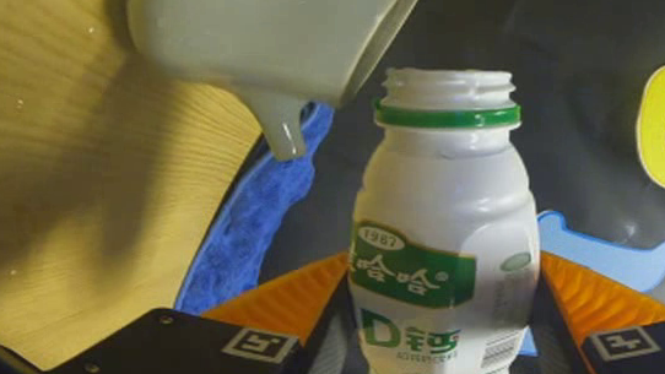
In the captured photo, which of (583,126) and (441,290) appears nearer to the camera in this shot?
(441,290)

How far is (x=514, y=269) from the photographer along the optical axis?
0.317 feet

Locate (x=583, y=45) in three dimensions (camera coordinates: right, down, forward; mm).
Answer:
(370, -234, 424)

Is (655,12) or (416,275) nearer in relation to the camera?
(416,275)

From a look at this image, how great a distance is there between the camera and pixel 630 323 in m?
0.071

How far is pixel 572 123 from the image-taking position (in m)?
0.481

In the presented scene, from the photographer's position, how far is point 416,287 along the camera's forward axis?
0.098 meters

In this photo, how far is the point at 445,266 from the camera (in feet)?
0.304

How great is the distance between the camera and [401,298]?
10.2 cm

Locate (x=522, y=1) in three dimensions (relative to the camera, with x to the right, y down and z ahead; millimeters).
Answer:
(267, -304, 425)

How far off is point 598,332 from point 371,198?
76 millimetres

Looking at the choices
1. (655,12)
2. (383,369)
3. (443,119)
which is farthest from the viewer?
(655,12)

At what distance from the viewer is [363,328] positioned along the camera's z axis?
0.125 meters

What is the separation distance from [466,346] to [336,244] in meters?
0.402

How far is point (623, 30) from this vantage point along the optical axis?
389 millimetres

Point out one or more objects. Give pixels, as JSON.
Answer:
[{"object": "wooden table", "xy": [36, 91]}, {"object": "white water bottle", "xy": [443, 238]}, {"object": "blue coaster", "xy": [257, 201]}]

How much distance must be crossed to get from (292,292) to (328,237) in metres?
0.386

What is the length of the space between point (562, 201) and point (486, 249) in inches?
21.31
